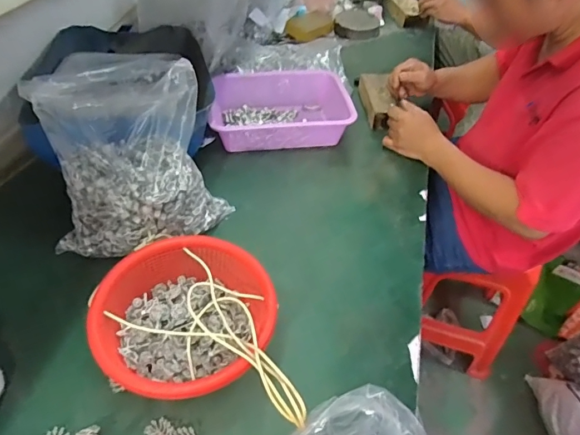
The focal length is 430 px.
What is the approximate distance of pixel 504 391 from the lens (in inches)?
49.51

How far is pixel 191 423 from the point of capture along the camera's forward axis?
511mm

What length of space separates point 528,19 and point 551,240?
0.417m

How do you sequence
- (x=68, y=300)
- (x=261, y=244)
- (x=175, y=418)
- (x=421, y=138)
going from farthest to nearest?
(x=421, y=138)
(x=261, y=244)
(x=68, y=300)
(x=175, y=418)

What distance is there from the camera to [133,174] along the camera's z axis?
24.61 inches

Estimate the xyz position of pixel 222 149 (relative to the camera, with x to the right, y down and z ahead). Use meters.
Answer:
(-0.139, -0.140, 0.880)

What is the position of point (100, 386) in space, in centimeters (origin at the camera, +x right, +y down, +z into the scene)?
(-24.3, 21.7, 53.6)

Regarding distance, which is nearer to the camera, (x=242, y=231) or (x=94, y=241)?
(x=94, y=241)

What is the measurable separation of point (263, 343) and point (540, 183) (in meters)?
0.532

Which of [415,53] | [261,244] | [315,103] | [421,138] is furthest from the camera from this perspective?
[415,53]

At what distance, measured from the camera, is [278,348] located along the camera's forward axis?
1.883ft

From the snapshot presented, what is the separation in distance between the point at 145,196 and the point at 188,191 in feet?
0.232

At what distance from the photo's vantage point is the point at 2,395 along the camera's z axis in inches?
20.31

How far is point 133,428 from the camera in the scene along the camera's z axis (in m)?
0.510

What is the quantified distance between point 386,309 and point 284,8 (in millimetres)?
983

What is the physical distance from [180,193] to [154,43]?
50.1 cm

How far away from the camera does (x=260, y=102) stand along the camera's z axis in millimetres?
1018

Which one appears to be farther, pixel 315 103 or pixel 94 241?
pixel 315 103

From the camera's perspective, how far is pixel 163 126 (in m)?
0.638

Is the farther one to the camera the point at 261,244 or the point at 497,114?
the point at 497,114

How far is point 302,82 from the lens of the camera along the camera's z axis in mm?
1023

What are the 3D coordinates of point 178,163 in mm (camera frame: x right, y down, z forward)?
(-170, -82, 652)

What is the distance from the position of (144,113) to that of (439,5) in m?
1.072
